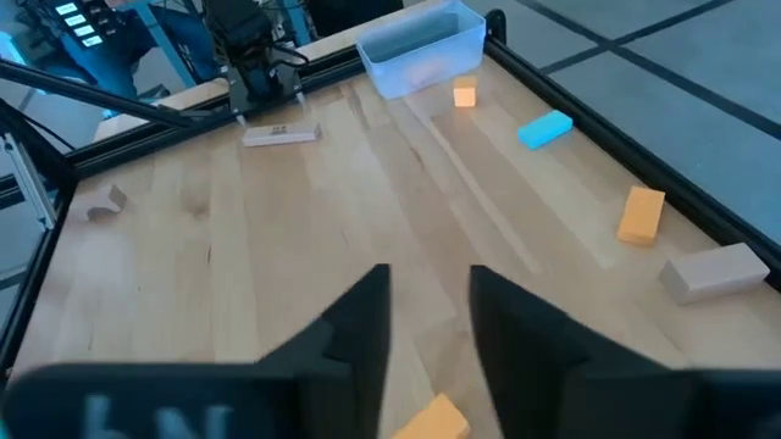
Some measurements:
Pushing the pale wood block located at x=716, y=272 to the small orange wooden block located at x=465, y=84 moves it, in depth from the camera, farther
The horizontal direction the pale wood block located at x=716, y=272 must move in the image to reach the small orange wooden block located at x=465, y=84 is left.
The horizontal direction the pale wood block located at x=716, y=272 must move in the image to reach the teal block located at x=552, y=126 is left.
